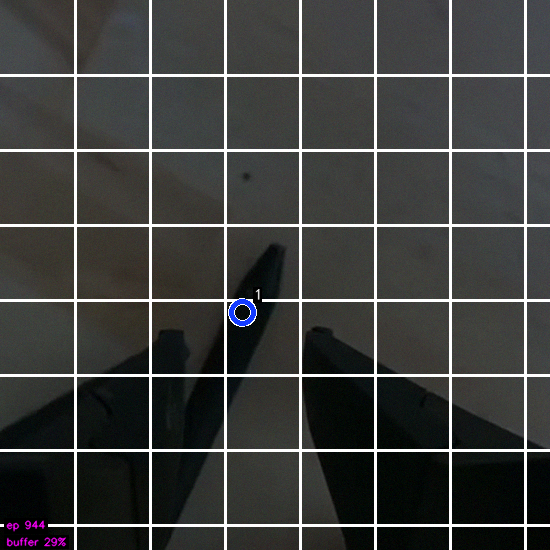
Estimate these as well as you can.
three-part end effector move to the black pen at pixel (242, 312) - 0.00 m to the left, 0.01 m up and 0.01 m forward
